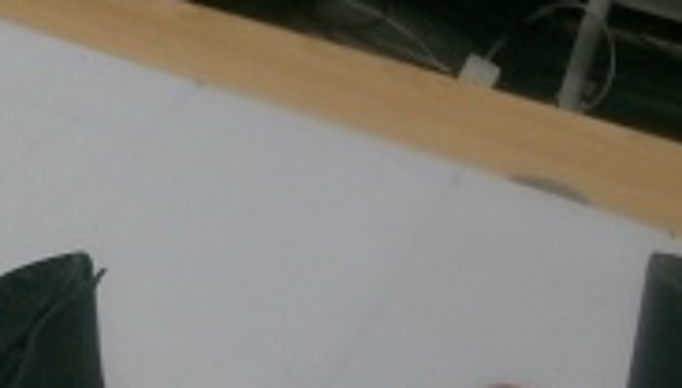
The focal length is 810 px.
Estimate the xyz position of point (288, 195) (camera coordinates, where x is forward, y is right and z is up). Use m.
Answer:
(0.301, -0.020, -0.001)

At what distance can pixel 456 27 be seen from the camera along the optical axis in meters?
1.816

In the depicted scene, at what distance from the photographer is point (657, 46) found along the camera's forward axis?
1780 mm

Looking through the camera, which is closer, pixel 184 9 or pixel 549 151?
pixel 549 151

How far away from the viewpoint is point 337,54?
1.393ft

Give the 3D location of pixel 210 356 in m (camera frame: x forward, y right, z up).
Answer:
(0.237, -0.039, -0.049)

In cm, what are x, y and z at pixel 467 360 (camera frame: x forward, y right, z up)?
(24.4, 3.8, -5.1)

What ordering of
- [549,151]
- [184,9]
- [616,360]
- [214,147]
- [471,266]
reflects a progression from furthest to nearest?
[184,9] → [549,151] → [214,147] → [471,266] → [616,360]

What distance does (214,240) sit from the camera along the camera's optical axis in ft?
0.912

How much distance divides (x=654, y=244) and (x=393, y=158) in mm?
101

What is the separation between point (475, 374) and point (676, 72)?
1.767 metres

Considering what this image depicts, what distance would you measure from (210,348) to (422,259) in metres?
0.082

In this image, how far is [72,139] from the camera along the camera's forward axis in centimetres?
31.8

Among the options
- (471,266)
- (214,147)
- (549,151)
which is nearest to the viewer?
(471,266)

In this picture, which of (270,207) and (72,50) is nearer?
(270,207)

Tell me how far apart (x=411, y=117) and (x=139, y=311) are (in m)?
0.179

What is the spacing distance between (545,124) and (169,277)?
0.676 ft

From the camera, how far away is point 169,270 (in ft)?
0.869

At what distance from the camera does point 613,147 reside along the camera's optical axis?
14.89 inches

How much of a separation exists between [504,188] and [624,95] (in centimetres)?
154.6

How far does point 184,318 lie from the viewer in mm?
248

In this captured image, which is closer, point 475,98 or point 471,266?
point 471,266

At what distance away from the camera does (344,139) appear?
0.333m
